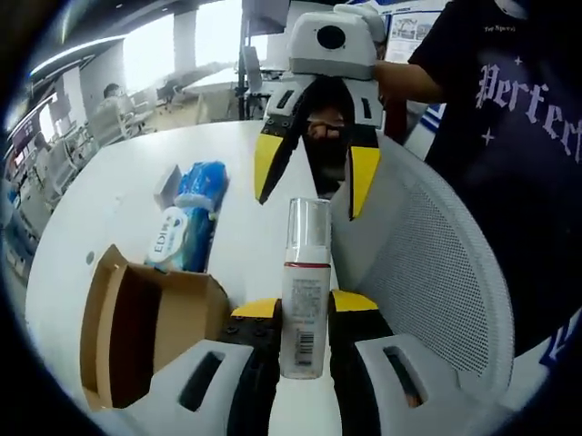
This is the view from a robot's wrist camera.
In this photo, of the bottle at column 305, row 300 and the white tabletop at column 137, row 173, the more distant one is the white tabletop.
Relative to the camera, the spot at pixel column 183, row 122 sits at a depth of 2581 mm.
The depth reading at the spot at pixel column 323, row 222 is 117 mm.
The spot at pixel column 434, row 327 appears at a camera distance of 160 mm.
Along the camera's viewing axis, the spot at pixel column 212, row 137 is 645 mm out.
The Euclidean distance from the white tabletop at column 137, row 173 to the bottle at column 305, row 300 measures 698 mm.
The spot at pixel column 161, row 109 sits 3070 mm from the camera.
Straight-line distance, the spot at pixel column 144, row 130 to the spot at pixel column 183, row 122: 806 mm.
